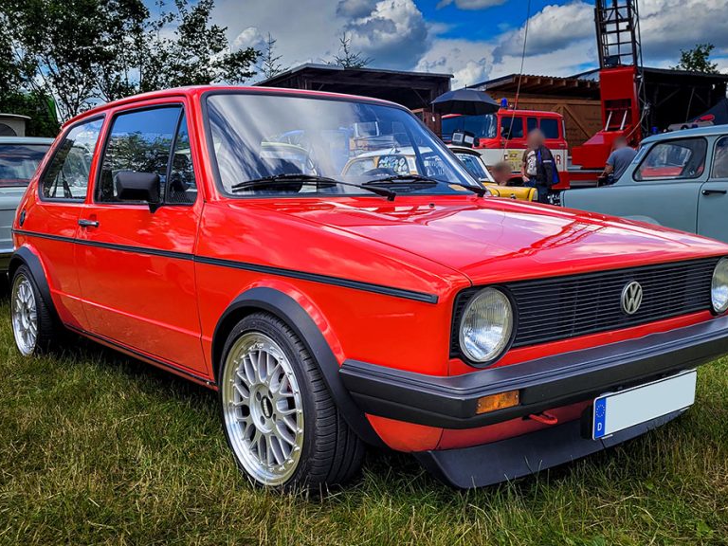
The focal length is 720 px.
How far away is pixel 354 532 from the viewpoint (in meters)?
2.21

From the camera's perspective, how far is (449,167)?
11.7 ft

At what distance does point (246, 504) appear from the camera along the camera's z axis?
7.79 feet

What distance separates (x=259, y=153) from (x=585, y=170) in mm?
13831

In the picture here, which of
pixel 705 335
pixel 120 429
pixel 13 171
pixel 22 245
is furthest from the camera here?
pixel 13 171

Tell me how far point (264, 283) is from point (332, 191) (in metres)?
0.65

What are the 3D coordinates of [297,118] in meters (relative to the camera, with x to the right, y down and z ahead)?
(-0.29, -0.67, 3.12)

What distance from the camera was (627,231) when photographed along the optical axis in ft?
8.81

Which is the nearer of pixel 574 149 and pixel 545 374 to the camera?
pixel 545 374

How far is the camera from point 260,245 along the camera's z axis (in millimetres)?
2500

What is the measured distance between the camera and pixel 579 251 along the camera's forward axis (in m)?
2.29

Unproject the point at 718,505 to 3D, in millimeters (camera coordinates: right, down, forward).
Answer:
(1179, 773, 2381)

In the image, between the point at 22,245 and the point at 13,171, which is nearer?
the point at 22,245

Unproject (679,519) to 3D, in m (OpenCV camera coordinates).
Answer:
(1.00, 0.79, 2.28)

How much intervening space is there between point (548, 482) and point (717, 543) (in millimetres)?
550

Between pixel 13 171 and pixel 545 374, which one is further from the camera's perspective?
pixel 13 171

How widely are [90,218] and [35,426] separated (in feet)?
3.39

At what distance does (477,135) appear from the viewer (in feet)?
47.2

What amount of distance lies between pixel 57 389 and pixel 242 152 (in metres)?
1.72

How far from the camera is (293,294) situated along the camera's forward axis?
2339mm

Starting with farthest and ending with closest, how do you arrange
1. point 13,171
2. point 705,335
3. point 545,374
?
point 13,171, point 705,335, point 545,374

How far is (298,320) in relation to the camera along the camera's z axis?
2263 millimetres

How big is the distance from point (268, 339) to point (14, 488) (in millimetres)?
1070
